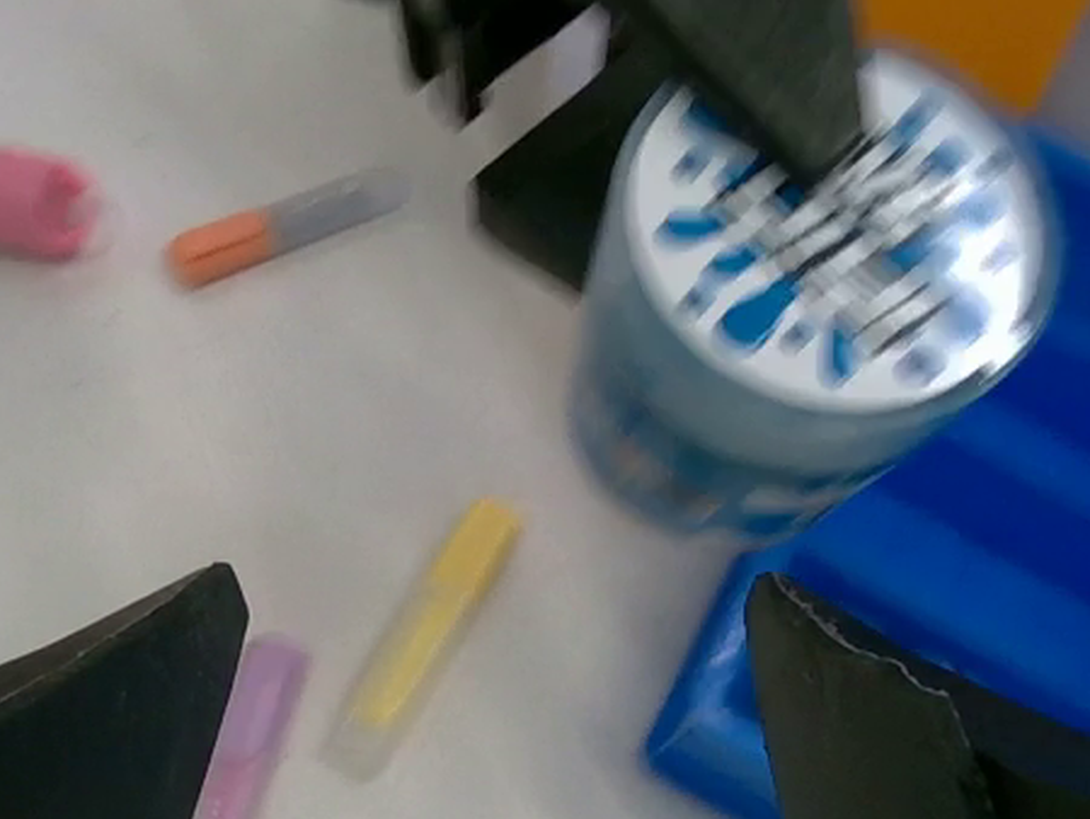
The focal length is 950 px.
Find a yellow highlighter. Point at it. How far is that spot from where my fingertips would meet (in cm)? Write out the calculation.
Where the fingertips would meet: pixel (493, 595), depth ≈ 14.9 cm
Yellow highlighter: pixel (391, 691), depth ≈ 34.9 cm
Forward = object depth - fingertip depth = 34.9 - 14.9 = 20.0 cm
Right of the fingertips ≈ -4.6 cm
Down from the fingertips ≈ 5.8 cm
Distance = √(forward² + right² + down²) = √(20.0² + (-4.6)² + 5.8²) = 21.3 cm
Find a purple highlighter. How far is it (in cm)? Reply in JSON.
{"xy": [272, 674], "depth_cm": 34.5}
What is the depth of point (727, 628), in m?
0.316
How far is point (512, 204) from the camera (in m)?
0.216
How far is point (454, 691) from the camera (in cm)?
36.7
